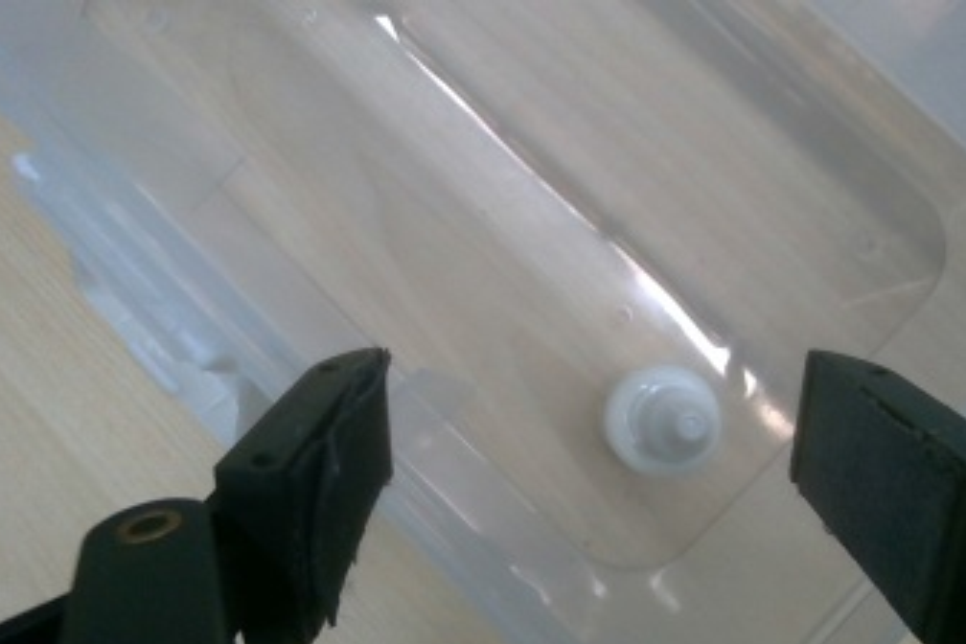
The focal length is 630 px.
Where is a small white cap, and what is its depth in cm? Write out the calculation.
Position in the image: (662, 409)
Edges: (605, 421), (720, 421)
Span in pixels = 720 - 605 = 115 px
Physical span: about 4.0 cm
Depth = focal length * physical span / span in pixels = 630 * 4.0 / 115 = 21.9 cm
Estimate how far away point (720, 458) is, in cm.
21.7
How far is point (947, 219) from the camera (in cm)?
22.1
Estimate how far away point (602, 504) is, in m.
0.22
